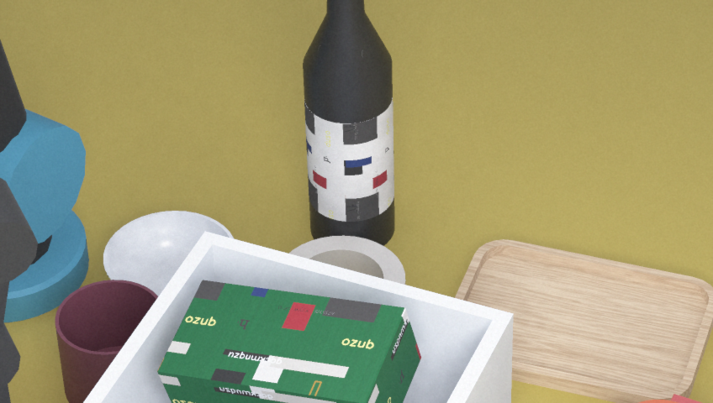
The camera sees point [511, 346] at a depth of 1.86 m.
Measured from the camera, point [537, 374] is 2.01 m away.
The camera is separated from the tray at [594, 321] by 2.08 m.
From the lens, point [38, 389] is about 2.03 m away.
